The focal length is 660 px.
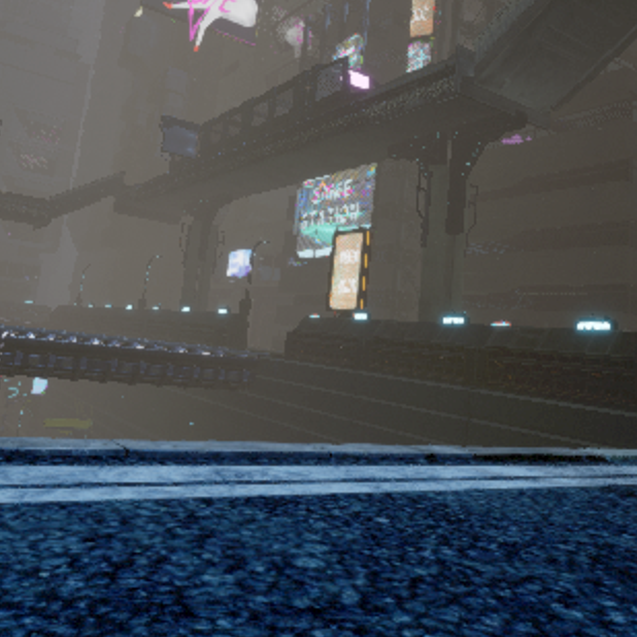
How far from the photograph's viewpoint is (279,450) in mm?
3860

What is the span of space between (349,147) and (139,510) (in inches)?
1303

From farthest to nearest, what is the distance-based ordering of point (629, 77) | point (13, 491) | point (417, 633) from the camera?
point (629, 77)
point (13, 491)
point (417, 633)

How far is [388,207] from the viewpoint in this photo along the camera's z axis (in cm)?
4525

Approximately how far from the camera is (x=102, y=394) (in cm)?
5365

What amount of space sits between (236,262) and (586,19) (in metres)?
49.9

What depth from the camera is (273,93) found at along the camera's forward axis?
36929 millimetres

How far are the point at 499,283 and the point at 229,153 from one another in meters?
17.9

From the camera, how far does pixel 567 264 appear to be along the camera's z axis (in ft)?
105

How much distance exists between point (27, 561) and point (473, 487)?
2.38 m

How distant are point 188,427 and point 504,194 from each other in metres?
22.7

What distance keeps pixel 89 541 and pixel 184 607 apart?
0.51 m

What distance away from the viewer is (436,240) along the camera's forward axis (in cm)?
2864

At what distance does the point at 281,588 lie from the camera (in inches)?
71.4

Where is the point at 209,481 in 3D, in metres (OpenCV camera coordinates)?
(-0.48, 0.67, 2.96)

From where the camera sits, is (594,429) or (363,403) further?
(363,403)

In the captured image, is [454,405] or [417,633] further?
[454,405]

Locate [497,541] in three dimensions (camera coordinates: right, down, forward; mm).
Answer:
(643, 777, 2568)

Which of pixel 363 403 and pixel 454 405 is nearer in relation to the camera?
pixel 454 405

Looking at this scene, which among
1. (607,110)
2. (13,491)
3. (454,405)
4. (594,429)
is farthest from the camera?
(607,110)

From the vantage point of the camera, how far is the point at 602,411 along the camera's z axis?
1858 centimetres

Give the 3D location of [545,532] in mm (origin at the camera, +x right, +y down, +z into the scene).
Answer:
(883, 810, 2787)

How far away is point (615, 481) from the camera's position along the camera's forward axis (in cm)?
439
